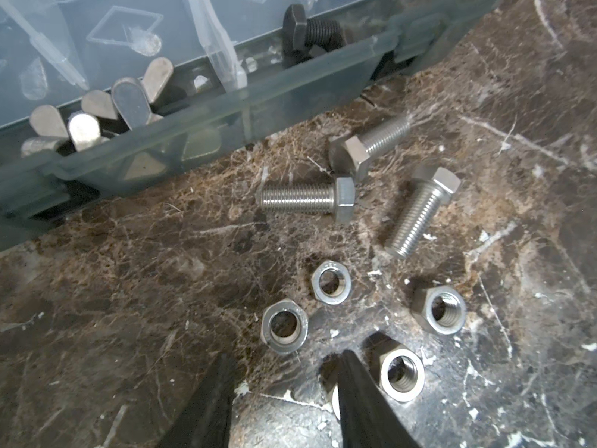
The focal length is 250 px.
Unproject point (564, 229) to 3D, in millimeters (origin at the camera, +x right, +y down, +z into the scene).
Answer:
(172, 3, 173)

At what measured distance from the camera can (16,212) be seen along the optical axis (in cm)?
9.7

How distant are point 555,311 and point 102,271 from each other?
0.266 metres

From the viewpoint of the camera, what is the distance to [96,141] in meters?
0.126

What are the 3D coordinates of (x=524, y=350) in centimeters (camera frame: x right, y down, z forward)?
(13.2, 6.9, 15.6)

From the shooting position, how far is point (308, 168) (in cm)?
15.6

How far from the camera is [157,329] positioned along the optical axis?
0.425ft

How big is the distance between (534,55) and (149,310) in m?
0.306

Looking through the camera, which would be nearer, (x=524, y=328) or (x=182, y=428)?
(x=182, y=428)

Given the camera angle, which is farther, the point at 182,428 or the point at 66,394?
the point at 66,394

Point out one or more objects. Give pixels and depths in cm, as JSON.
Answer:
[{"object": "black screw", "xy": [311, 27], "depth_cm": 15.0}, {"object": "grey organiser box", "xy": [201, 116], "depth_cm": 10.2}]

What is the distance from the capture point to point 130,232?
135mm

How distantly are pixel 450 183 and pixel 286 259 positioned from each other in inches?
3.82

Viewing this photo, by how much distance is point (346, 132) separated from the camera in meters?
0.163

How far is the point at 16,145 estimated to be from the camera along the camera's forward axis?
13.1 centimetres

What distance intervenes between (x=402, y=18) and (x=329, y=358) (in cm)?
16.3

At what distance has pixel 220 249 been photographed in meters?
0.141

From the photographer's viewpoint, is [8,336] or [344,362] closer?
[344,362]
